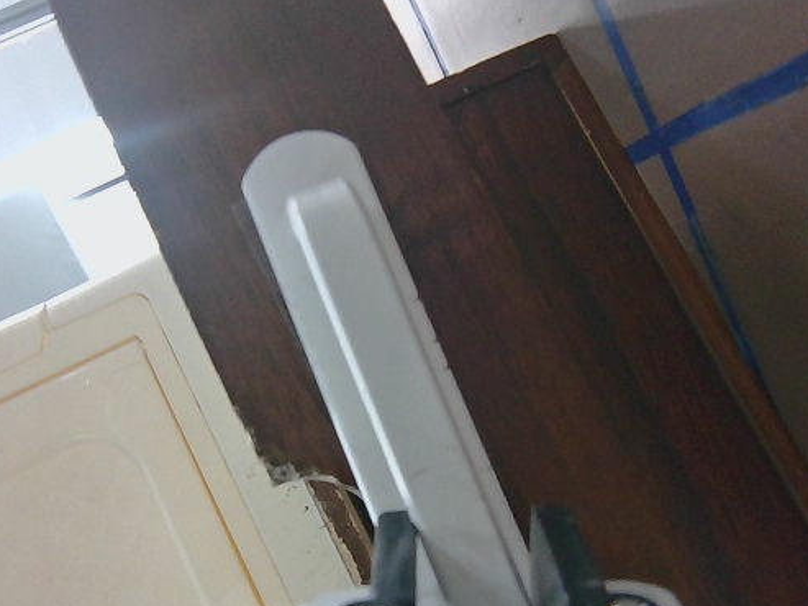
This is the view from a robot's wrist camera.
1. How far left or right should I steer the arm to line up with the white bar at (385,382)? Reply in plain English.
With respect to the gripper tips, the lateral displacement of the white bar at (385,382) is 19 millimetres to the left.
